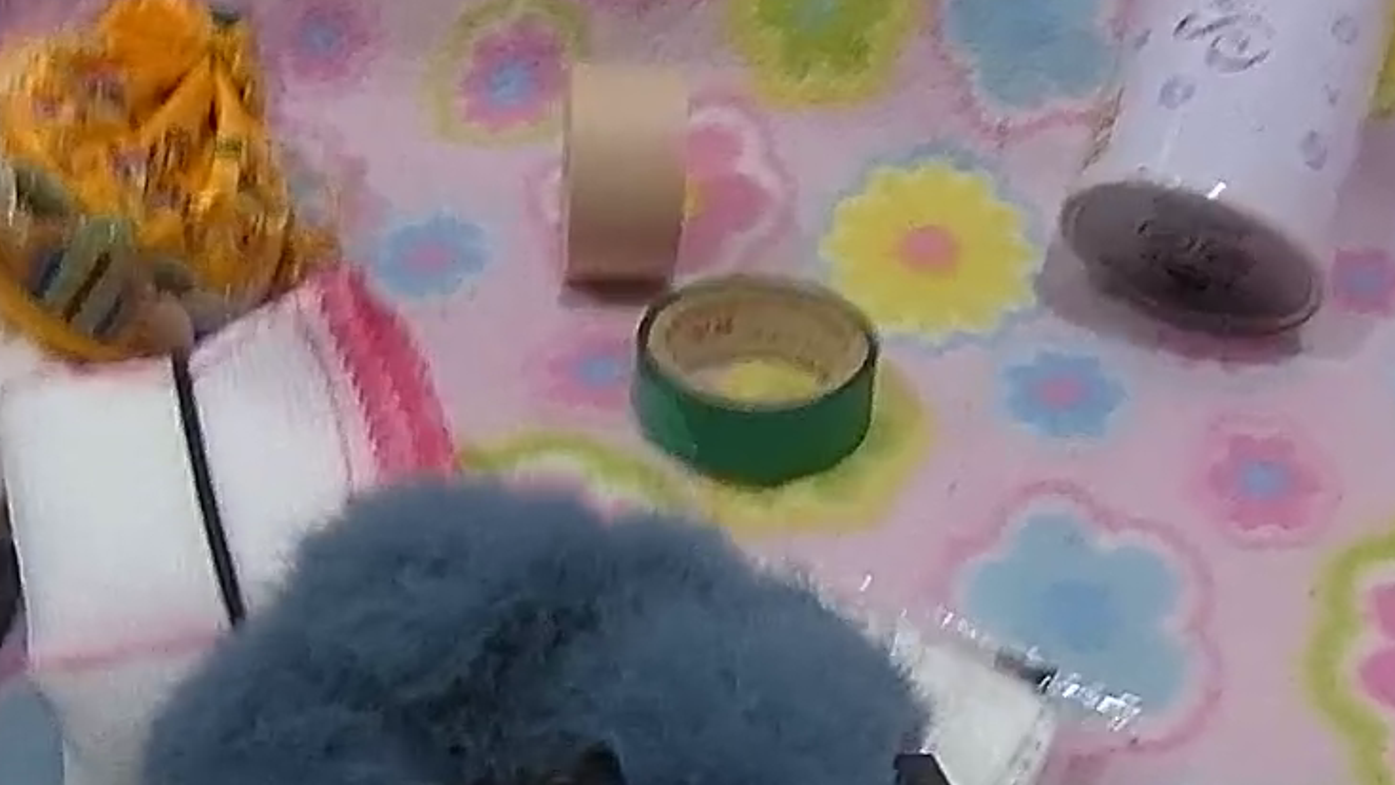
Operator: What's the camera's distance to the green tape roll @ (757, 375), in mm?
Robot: 279 mm
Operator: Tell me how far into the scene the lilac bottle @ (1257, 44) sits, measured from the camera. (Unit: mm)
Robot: 284 mm
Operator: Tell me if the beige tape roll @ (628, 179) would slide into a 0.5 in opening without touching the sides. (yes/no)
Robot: no
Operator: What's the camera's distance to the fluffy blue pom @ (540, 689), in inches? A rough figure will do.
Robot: 5 in
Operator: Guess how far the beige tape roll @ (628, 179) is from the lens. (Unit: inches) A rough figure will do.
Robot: 11 in
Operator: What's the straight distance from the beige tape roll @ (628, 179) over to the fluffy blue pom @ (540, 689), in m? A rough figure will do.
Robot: 0.18 m
